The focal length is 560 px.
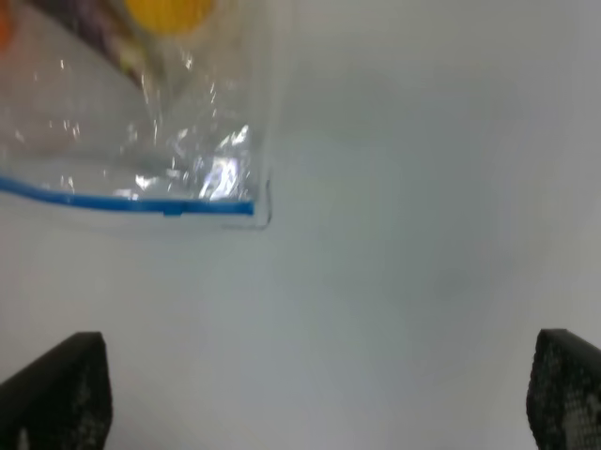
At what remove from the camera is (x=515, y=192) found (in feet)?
1.145

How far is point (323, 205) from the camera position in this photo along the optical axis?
380 mm

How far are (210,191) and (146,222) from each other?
0.058 meters

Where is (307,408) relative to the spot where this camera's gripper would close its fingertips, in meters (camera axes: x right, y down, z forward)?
(0.001, 0.087, 0.253)

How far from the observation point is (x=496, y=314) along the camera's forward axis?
1.133 feet

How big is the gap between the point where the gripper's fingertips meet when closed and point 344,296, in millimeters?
253

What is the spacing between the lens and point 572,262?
33.7 cm

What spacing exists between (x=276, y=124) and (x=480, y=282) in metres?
0.172

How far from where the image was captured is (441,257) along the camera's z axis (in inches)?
14.05

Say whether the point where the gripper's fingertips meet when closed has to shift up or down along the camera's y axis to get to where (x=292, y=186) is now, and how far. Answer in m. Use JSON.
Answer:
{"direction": "up", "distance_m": 0.060}

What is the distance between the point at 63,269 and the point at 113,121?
4.67 inches

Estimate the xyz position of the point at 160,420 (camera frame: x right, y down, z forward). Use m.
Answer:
(-0.098, 0.136, 0.403)

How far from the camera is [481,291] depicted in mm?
349

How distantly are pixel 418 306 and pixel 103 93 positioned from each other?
27.2 cm

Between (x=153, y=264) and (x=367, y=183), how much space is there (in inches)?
6.53

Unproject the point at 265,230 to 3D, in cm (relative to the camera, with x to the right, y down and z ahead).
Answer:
(-2.3, 0.1, 39.0)

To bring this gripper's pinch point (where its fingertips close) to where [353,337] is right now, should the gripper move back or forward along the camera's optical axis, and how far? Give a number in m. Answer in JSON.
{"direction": "forward", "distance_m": 0.247}

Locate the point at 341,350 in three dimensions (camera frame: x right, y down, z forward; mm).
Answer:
(28, 79, 369)

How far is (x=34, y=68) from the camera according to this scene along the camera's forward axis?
433 mm

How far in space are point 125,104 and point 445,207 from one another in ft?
0.787

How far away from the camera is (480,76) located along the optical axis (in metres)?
0.361

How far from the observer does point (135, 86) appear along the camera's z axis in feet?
1.354
